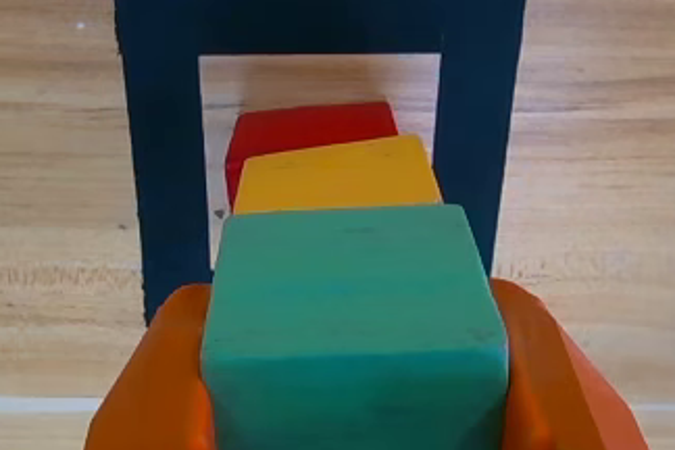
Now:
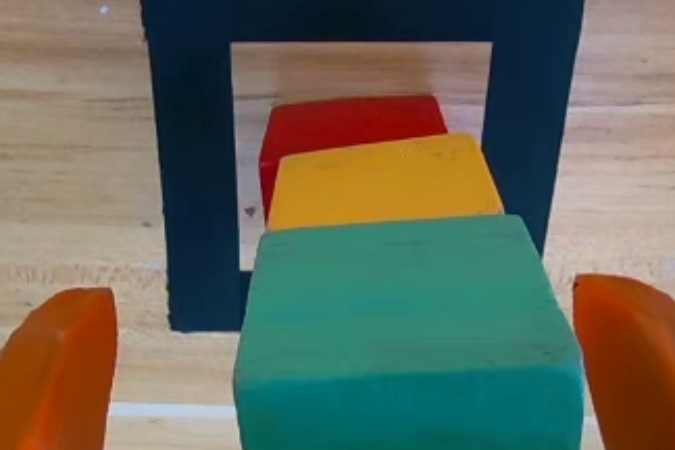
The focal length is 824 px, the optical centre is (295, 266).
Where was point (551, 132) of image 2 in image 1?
[496, 135]
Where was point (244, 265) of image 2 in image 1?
[213, 263]
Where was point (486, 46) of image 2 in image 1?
[435, 57]
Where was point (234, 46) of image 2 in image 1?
[202, 59]
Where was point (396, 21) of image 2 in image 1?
[352, 35]
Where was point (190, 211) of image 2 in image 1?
[163, 214]
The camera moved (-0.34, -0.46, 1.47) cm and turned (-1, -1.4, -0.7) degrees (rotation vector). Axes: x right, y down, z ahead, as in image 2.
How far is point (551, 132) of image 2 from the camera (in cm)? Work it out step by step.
Same point in image 1: (496, 135)
Lens distortion: small
Without the rotation = (496, 135) rotated by (1, 1.4, 0.7) degrees = (520, 122)
Disparity in x = 520 − 551 = -31 px
Pixels from centre = 520 − 295 = 225 px
Depth = (focal length × move right − pixels from centre × move ahead) ÷ disparity = (824 × (-0.34) − 225 × 1.47) ÷ (-31) = (-280.16 − 330.75) ÷ (-31) = -610.91 ÷ (-31) = 19.7 cm
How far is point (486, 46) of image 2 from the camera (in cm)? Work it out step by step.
Same point in image 1: (435, 57)
Lens distortion: small
Without the rotation = (435, 57) rotated by (1, 1.4, 0.7) degrees = (459, 43)
Disparity in x = 459 − 486 = -27 px
Pixels from centre = 459 − 295 = 164 px
Depth = (focal length × move right − pixels from centre × move ahead) ÷ disparity = (824 × (-0.34) − 164 × 1.47) ÷ (-27) = (-280.16 − 241.08) ÷ (-27) = -521.24 ÷ (-27) = 19.3 cm
